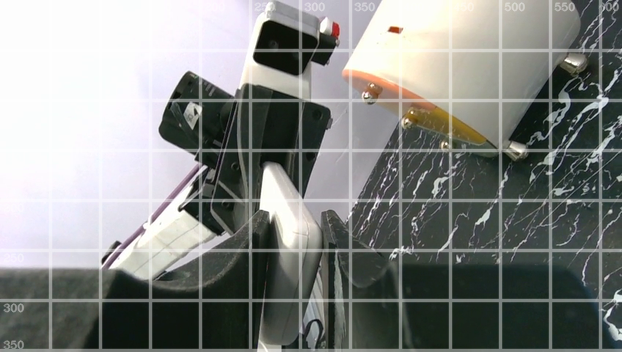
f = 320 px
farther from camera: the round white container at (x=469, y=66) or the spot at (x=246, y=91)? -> The round white container at (x=469, y=66).
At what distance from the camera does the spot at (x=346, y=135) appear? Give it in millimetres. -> 792 millimeters.
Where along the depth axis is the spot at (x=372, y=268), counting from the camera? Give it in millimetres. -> 77 millimeters.
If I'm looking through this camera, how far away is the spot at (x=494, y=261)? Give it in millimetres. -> 404 millimeters.
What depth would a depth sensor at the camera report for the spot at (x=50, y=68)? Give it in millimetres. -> 640 millimeters.
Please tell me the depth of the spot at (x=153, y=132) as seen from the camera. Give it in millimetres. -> 707 millimeters.
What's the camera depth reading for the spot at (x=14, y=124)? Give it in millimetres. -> 655 millimeters.
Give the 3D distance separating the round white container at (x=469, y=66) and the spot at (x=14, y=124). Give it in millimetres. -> 849 millimeters.
